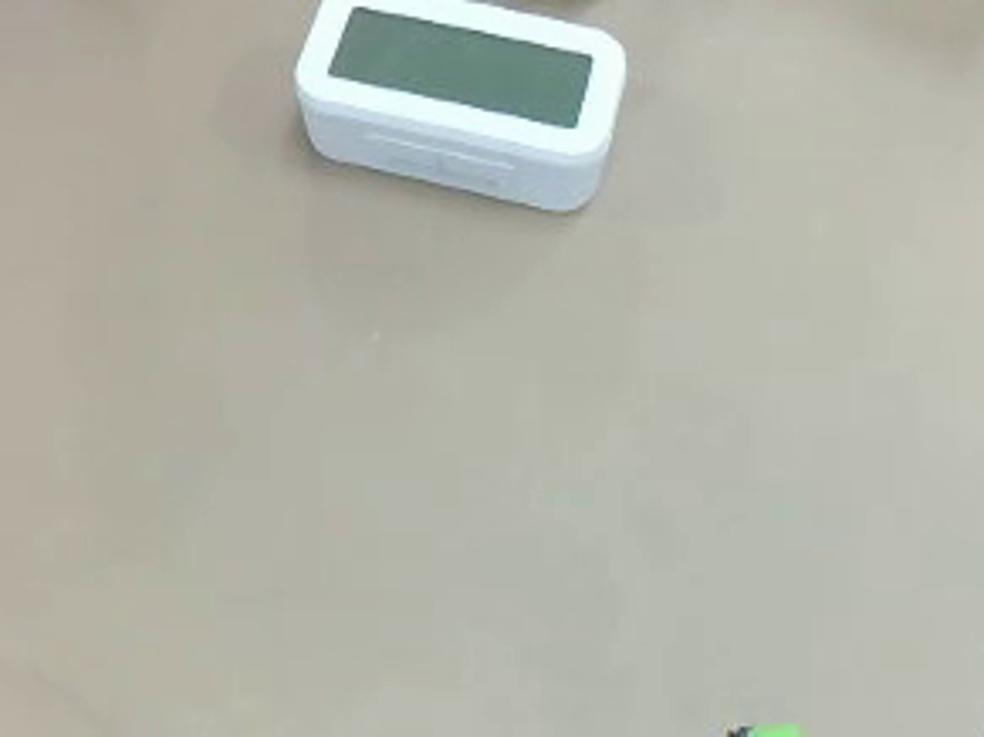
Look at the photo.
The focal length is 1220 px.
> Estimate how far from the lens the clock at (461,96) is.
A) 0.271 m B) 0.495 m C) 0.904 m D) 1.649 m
B) 0.495 m
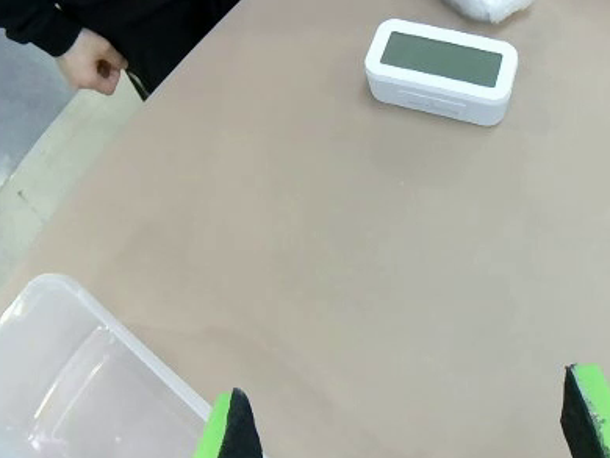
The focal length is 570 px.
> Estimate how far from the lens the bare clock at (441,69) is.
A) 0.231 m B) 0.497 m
B) 0.497 m
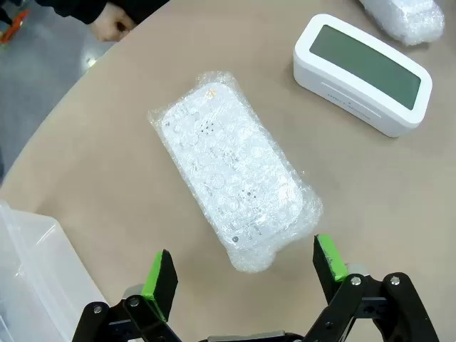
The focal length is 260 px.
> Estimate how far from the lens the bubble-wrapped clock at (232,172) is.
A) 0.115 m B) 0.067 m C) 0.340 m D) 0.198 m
D) 0.198 m
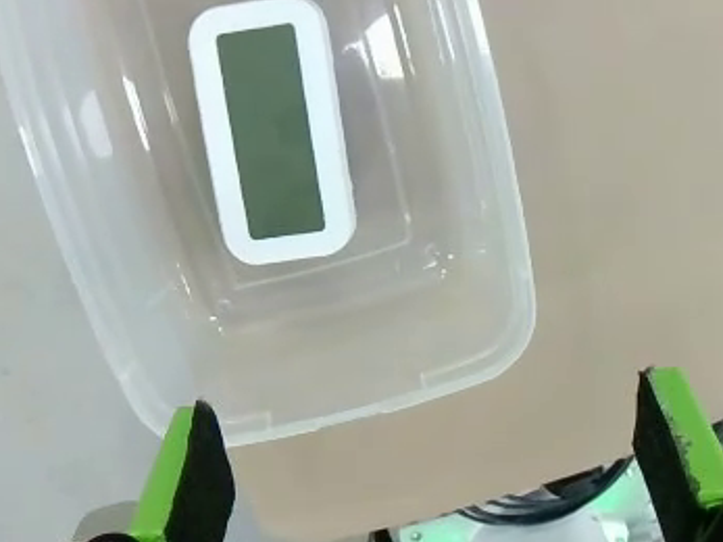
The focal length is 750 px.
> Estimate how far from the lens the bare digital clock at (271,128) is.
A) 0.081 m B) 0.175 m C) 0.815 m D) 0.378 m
D) 0.378 m
